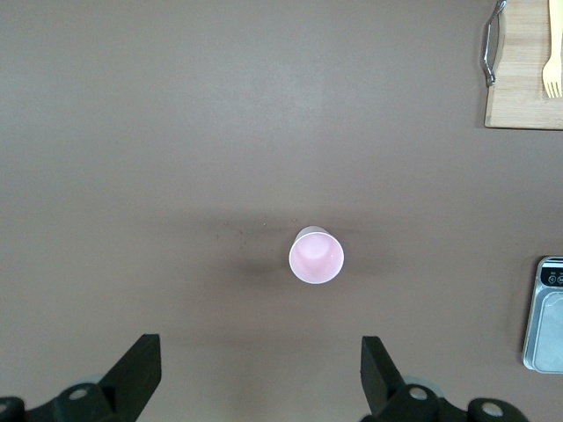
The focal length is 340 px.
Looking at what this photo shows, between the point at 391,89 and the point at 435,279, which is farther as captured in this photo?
the point at 435,279

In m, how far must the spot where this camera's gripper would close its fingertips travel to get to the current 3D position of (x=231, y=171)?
0.41

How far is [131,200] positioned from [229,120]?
20.6cm

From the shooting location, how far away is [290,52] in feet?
1.69

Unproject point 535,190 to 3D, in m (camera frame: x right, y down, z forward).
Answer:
(0.407, -0.040, 0.547)

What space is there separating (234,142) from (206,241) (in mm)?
168

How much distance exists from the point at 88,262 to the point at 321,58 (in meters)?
0.51

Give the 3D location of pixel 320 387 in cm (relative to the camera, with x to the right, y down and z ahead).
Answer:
(6.6, 31.2, 61.2)

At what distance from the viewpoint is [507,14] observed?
0.50m

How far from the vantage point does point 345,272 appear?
0.57 m

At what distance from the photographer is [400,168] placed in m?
0.54

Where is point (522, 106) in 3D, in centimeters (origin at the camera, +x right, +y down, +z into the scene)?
(36.7, -16.6, 51.9)

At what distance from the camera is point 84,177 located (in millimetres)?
551

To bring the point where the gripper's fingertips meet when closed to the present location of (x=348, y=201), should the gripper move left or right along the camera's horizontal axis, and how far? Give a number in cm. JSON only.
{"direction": "right", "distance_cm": 11.5}

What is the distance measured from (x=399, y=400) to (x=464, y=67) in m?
0.56

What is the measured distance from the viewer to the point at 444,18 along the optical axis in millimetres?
504

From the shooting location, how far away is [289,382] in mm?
612

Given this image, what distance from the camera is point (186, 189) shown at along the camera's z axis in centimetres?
55.3

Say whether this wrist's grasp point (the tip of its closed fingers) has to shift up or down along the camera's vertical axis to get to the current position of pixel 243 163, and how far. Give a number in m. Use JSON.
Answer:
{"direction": "up", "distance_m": 0.143}

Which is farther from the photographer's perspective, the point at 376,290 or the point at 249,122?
the point at 376,290

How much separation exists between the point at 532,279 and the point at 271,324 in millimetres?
452

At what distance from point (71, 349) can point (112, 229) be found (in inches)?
9.45

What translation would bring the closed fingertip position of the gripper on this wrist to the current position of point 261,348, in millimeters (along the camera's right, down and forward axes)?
(-30, 174, 436)

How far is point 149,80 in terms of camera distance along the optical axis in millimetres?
524

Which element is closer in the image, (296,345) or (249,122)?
(249,122)
